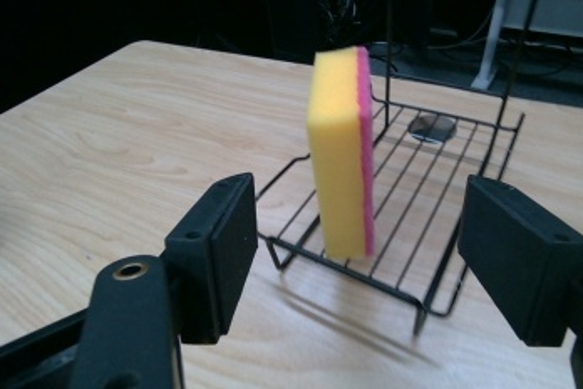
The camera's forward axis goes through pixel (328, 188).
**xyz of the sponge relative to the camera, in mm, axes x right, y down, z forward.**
(5, -28, 161)

